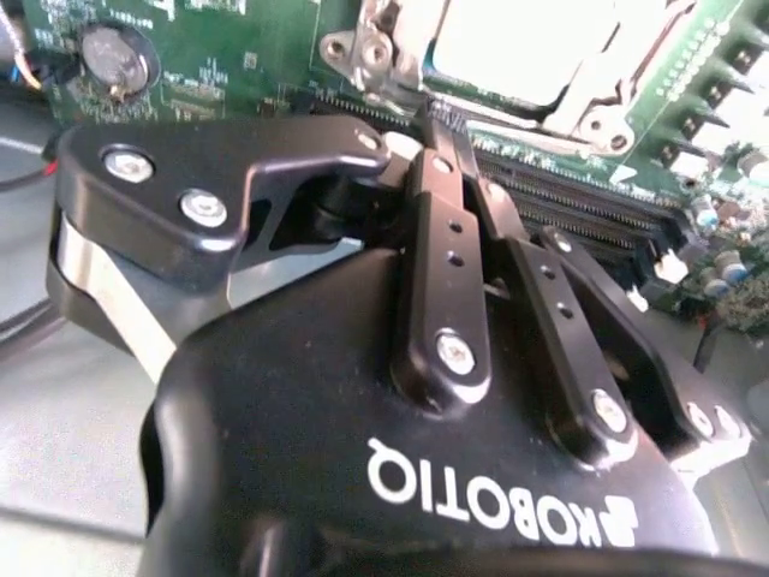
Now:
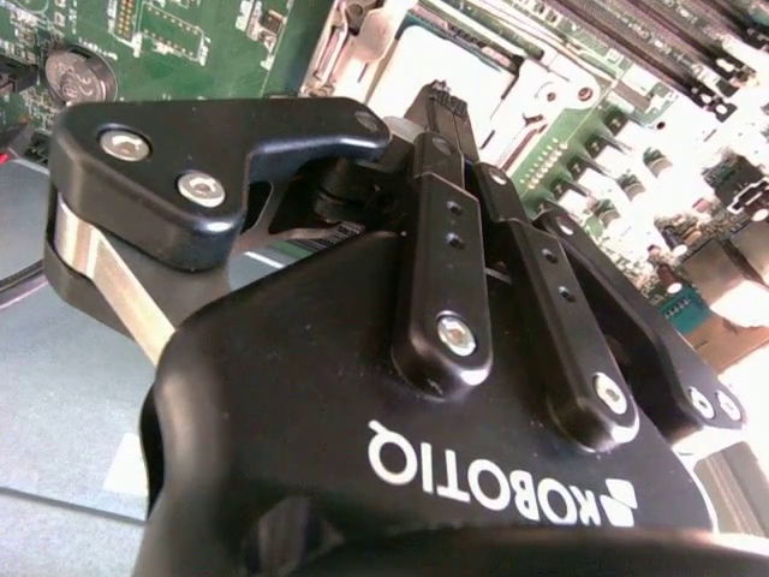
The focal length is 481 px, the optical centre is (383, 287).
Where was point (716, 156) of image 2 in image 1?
out of view
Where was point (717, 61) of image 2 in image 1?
out of view
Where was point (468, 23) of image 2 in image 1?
out of view
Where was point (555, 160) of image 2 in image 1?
[709, 52]
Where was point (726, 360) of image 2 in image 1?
out of view
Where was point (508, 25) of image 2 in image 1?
out of view
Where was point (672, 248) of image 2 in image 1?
out of view
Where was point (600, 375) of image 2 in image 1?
on the gripper
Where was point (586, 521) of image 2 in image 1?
on the gripper
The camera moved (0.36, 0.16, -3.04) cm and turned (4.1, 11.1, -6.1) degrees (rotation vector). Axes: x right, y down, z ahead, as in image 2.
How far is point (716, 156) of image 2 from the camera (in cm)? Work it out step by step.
Match in image 1: out of view, so can't triangulate
Depth by eye: about 17.8 cm
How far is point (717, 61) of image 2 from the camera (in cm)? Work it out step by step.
Match in image 1: out of view, so can't triangulate
Depth by eye: about 15.1 cm
